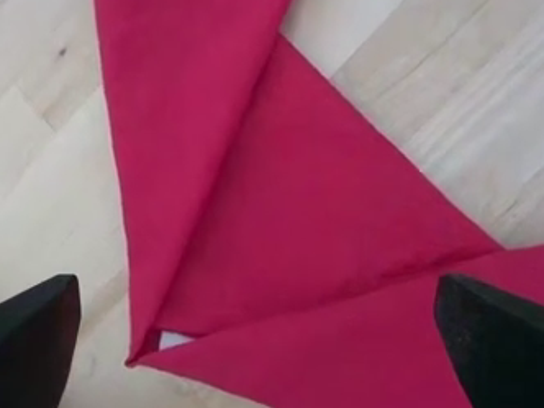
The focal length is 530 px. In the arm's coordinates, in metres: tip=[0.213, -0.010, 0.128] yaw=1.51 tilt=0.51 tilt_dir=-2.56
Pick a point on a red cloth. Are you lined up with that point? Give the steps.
Red cloth: pixel (295, 231)
Spot straight below the gripper: (335, 267)
Offset right in the picture ≈ -0.018 m
Offset up in the picture ≈ 0.016 m
Picture right, in the arm's axes = (cos(yaw), sin(yaw)) = (cos(1.51), sin(1.51)) = (0.061, 0.998)
Picture up, in the arm's axes = (-sin(yaw), cos(yaw)) = (-0.998, 0.061)
Move = offset right * picture right + offset up * picture up = -0.018 * (0.061, 0.998) + 0.016 * (-0.998, 0.061) = (-0.017, -0.017) m
Goal = tip + move = (0.213, -0.010) + (-0.017, -0.017) = (0.196, -0.027) m
Length of the move = sqrt((-0.017)^2 + (-0.017)^2) = 0.024 m
Lined up (within 0.02 m)? 0.024 >= 0.02, so no
